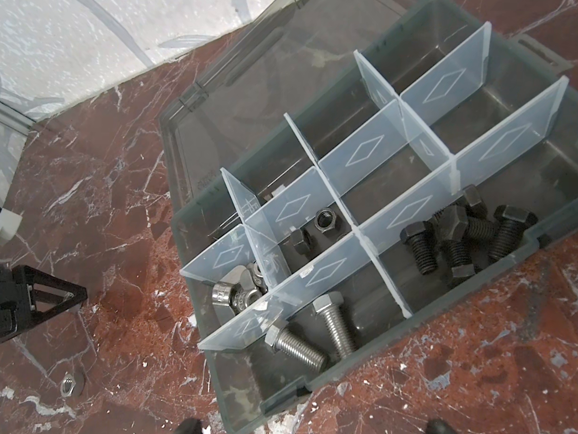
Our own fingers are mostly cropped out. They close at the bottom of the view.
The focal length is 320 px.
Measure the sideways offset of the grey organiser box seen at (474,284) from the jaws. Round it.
Estimate: 10 centimeters to the right.
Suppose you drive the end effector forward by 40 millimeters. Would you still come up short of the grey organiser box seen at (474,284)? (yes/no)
yes
